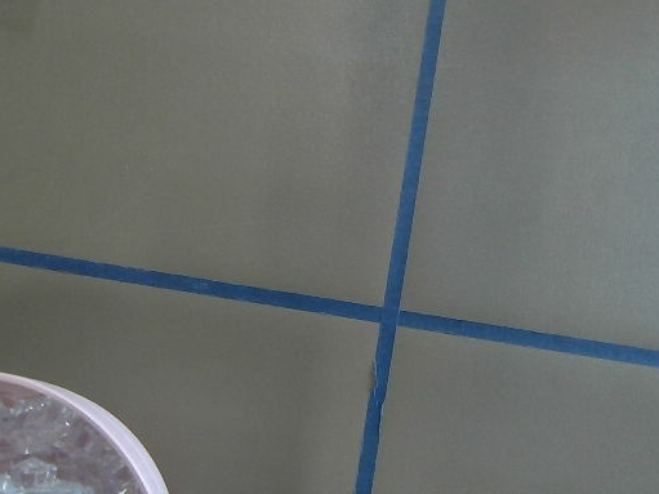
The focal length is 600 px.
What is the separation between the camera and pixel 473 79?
0.39 meters

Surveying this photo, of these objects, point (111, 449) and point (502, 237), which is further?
point (502, 237)

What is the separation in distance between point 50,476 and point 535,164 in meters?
0.34

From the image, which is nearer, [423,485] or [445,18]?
[423,485]

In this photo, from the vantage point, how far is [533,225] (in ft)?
1.23

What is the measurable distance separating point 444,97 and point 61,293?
0.28 m

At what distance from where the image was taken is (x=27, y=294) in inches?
15.01

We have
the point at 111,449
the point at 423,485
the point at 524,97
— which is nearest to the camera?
the point at 111,449

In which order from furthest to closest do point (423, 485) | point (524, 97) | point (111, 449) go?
point (524, 97)
point (423, 485)
point (111, 449)

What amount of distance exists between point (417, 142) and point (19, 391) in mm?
271

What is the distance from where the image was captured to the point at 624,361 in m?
0.36

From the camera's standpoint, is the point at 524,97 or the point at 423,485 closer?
the point at 423,485

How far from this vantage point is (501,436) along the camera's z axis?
359 millimetres

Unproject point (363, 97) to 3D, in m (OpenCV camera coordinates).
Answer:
(0.022, -0.098, 0.390)

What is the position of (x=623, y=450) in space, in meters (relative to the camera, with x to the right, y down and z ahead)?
(0.176, 0.122, 0.356)

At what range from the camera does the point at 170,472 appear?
1.192 ft

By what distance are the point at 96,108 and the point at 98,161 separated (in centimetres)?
3.6

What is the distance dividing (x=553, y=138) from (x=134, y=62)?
279mm

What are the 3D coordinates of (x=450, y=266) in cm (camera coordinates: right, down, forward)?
(7.6, 1.2, 37.4)

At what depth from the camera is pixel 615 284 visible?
0.37 m

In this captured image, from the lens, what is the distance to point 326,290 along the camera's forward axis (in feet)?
1.23

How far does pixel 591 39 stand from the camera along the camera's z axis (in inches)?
15.32

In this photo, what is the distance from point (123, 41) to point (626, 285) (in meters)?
0.36
